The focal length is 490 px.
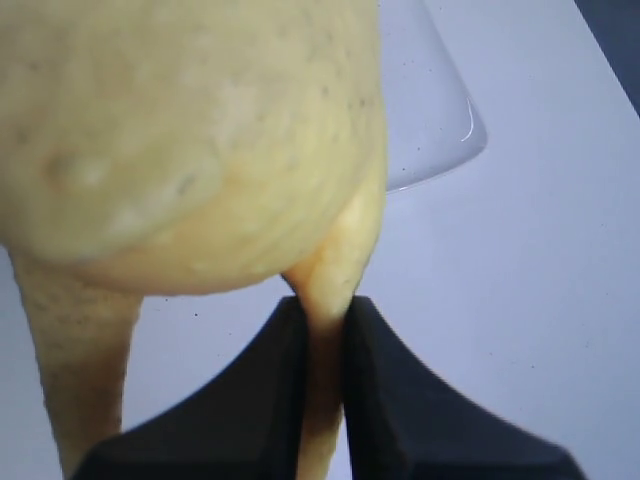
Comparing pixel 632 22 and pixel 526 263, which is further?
pixel 632 22

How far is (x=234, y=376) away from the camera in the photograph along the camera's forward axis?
0.258 ft

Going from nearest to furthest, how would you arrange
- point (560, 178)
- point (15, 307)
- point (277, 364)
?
point (277, 364), point (15, 307), point (560, 178)

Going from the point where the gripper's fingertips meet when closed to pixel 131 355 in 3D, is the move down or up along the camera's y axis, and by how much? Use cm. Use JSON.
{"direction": "down", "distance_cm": 6.4}

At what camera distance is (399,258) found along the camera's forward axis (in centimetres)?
43.6

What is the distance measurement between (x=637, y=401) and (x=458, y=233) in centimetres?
22.3

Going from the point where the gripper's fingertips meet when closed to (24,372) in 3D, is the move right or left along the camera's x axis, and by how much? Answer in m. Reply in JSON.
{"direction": "left", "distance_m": 0.200}

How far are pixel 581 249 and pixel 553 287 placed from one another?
5.7cm

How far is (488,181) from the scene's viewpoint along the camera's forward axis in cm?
48.9

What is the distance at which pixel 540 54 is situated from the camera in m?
0.563

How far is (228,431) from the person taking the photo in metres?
0.060

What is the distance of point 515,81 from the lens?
54.0 centimetres

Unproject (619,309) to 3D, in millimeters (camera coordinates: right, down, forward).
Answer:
(291, 87, 481)

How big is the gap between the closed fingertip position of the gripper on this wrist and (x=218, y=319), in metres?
0.274

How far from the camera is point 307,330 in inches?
4.21

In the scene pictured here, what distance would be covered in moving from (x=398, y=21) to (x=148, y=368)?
402mm

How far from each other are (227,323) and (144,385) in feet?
0.233

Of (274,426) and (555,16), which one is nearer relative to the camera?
(274,426)

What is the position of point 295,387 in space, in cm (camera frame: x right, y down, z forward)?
(-0.4, 3.0, 8.9)

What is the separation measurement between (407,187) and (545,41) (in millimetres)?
273

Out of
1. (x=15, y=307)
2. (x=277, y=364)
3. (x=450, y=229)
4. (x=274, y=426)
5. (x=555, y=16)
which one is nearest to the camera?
(x=274, y=426)

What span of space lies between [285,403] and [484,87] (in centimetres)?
51.6

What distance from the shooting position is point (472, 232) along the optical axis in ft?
1.527

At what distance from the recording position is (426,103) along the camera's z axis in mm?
491

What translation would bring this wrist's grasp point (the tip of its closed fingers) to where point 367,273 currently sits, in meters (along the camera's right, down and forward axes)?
(0.040, 0.012, 0.303)

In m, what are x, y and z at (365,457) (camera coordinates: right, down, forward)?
(0.007, 0.038, 0.080)

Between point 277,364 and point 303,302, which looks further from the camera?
point 303,302
